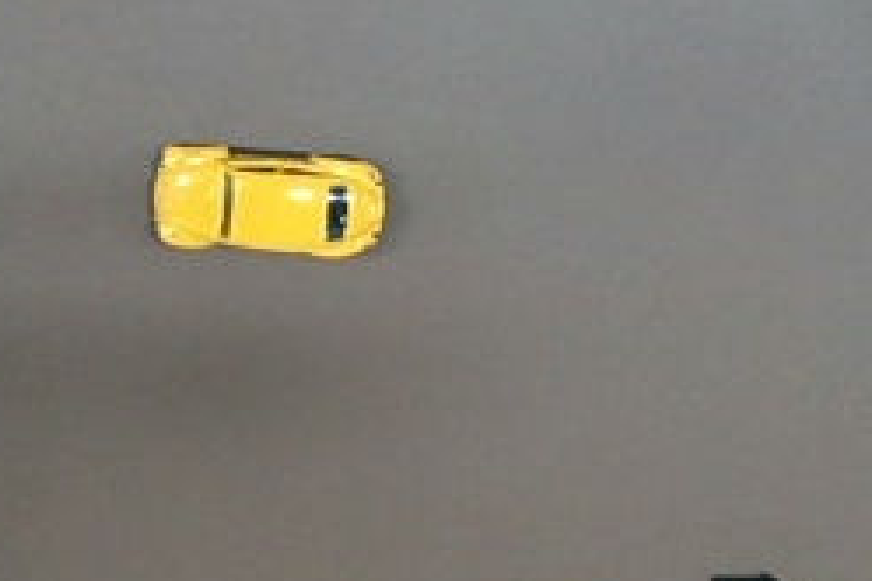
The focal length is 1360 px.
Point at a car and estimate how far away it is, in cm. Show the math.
Pixel: (222, 197)
Endpoints: (154, 192), (384, 210)
Size in pixels = √((384 − 154)² + (210 − 192)²) = 231 px
Physical size ≈ 10.4 cm
Distance = focal length × physical size / size in pixels = 1360 × 10.4 / 231 = 61.2 cm
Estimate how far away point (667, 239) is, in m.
0.643
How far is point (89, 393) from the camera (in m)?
0.661
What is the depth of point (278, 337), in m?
0.656
